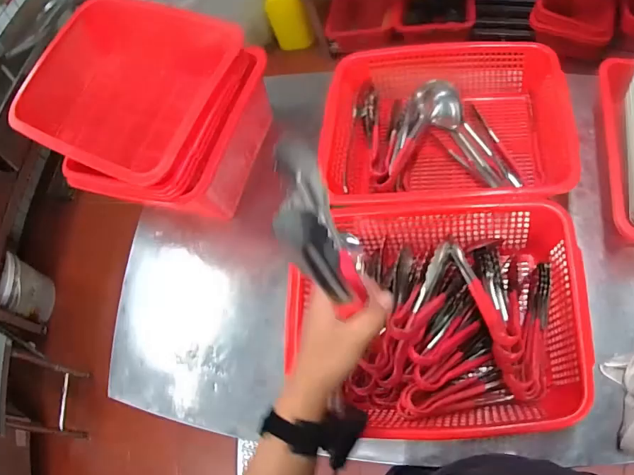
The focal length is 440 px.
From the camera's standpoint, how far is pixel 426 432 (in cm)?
53.3

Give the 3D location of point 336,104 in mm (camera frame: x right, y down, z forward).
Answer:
(27, -246, 795)

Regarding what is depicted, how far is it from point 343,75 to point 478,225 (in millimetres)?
396

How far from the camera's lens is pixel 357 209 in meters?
0.708

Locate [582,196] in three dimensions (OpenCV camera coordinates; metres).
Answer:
(0.477, -0.075, 0.682)

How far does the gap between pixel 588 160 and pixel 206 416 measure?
901mm

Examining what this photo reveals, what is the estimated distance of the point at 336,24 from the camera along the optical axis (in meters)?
2.147

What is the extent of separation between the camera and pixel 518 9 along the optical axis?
78.79 inches

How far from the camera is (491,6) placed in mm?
2062

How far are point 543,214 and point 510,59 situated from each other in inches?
15.62

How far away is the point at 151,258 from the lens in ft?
3.167

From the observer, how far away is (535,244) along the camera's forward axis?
2.092ft

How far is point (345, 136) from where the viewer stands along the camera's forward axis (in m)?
0.781

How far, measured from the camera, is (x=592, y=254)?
63.2 centimetres

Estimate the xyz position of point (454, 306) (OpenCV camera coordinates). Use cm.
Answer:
(21.2, 10.9, 65.2)

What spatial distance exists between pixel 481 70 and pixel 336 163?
0.371m
